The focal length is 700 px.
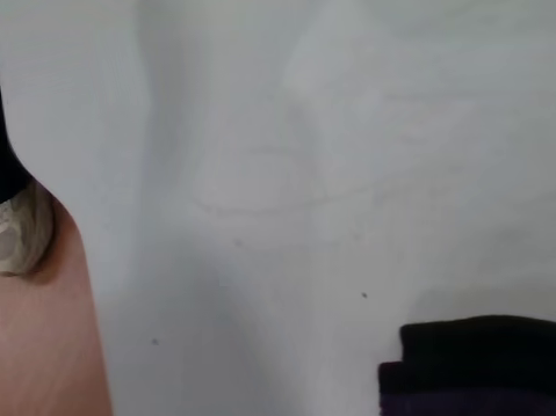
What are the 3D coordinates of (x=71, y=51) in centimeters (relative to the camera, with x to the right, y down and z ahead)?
(-11.1, -8.4, 39.1)

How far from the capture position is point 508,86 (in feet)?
0.923

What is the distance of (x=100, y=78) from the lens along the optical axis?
37.4 centimetres

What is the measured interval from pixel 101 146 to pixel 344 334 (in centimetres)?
16.1

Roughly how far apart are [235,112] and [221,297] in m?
0.089

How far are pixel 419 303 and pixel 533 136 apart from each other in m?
0.078

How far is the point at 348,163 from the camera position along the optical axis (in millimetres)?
299

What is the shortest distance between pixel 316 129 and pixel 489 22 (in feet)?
0.277

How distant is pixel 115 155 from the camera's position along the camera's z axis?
35.0cm

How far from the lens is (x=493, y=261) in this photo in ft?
0.853

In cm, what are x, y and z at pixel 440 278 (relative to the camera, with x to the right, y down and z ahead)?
(6.2, 2.7, 26.6)

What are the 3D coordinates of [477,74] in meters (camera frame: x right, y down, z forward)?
(0.082, -0.055, 0.288)

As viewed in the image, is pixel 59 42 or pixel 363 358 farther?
pixel 59 42

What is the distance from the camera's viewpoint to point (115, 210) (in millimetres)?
337

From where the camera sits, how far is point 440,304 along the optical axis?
262mm

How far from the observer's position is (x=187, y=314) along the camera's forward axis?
303 millimetres

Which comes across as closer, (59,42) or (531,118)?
(531,118)

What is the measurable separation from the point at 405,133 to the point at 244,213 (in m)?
0.078

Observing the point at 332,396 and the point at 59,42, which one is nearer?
the point at 332,396

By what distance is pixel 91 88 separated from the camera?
374mm

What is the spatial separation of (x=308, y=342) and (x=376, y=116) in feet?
0.329
